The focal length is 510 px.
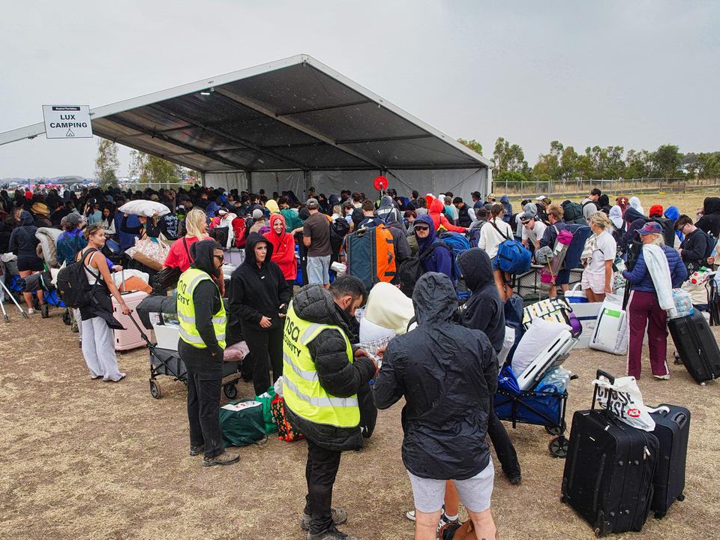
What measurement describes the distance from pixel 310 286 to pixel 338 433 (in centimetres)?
84

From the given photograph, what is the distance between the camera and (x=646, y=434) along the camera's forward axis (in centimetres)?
294

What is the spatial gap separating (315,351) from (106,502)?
2.29 metres

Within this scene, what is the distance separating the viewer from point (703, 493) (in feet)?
11.2

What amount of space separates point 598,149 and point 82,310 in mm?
73180

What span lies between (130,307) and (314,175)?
14786mm

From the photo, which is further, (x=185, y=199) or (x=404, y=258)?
(x=185, y=199)

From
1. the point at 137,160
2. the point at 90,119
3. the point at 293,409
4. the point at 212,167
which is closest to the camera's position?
the point at 293,409

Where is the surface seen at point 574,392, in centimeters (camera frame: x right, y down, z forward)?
(224, 128, 508)

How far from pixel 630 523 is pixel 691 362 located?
9.20 ft

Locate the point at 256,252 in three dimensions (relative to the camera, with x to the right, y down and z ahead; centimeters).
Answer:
(-90, -15, 456)

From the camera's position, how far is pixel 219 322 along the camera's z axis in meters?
4.15

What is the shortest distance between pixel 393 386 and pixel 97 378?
5.08m

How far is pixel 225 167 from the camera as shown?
993 inches

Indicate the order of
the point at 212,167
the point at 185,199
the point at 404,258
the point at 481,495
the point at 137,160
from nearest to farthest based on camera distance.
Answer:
the point at 481,495 → the point at 404,258 → the point at 185,199 → the point at 212,167 → the point at 137,160

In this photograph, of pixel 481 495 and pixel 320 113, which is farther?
pixel 320 113

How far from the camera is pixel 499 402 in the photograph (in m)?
3.90

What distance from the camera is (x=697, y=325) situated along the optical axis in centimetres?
503

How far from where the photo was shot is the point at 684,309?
5.01 meters

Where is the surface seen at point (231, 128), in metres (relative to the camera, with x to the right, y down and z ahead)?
(-4.28, -4.76, 17.53)

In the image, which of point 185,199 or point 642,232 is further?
point 185,199

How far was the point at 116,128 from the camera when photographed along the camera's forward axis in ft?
61.6

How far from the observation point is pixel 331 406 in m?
2.84
